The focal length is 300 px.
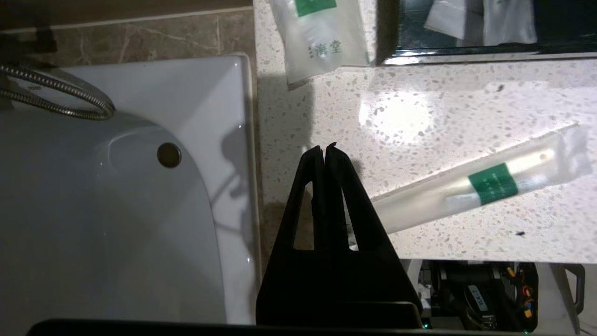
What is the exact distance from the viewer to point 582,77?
0.223 m

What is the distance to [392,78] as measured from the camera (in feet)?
0.785

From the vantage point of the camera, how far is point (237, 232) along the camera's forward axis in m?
0.518

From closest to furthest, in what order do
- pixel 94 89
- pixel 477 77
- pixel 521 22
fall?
pixel 521 22 → pixel 477 77 → pixel 94 89

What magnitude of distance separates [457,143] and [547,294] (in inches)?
37.24

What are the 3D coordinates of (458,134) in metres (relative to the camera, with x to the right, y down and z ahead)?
(0.126, -0.032, 0.240)

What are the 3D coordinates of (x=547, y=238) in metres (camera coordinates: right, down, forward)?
(0.202, 0.051, 0.246)

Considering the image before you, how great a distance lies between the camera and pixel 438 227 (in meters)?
0.257

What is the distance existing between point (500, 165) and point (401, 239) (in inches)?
3.79

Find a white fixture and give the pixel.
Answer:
(117, 210)

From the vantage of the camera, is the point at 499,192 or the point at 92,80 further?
the point at 92,80

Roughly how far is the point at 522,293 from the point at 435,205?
36.67 inches

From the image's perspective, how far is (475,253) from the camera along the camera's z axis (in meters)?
0.256

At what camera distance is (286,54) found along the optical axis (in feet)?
0.772

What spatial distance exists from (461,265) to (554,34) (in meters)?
0.889

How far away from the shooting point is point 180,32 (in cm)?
52.1

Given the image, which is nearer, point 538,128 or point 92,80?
point 538,128

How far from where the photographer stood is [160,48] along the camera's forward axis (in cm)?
53.0
